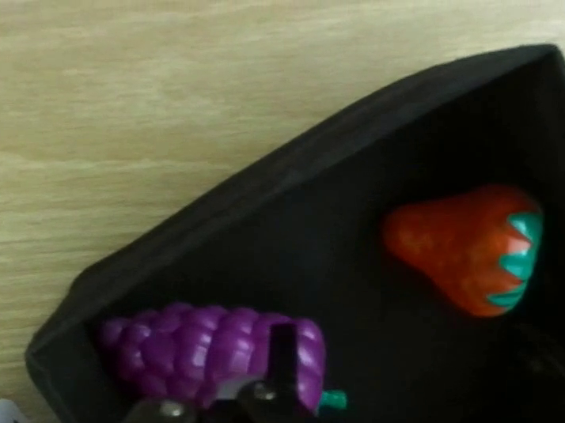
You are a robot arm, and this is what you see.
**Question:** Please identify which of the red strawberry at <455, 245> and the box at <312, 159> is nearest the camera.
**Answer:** The nearer one is the box.

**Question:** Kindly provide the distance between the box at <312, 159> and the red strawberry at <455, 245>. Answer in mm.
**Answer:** Estimated: 60 mm.

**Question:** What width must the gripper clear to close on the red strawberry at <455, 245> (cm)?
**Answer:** Somewhere near 4.2 cm.

